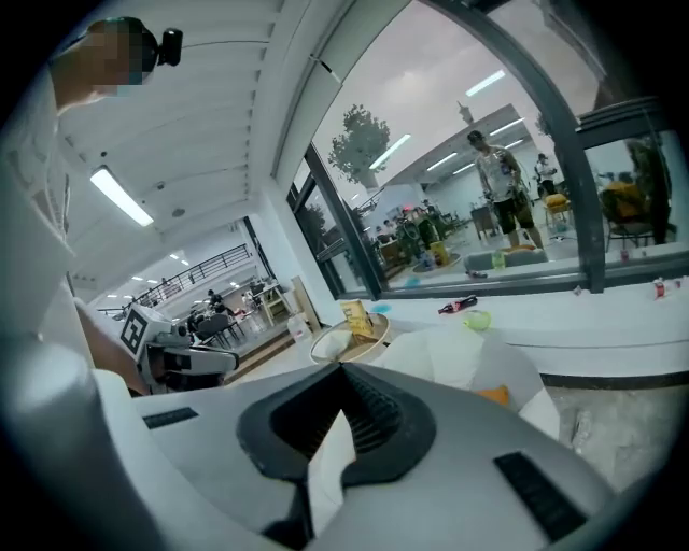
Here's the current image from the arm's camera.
| the point at 272,313 z-depth | 3.6 m |
| the point at 284,135 z-depth | 1.4 m |
| the point at 391,302 z-depth | 1.4 m |
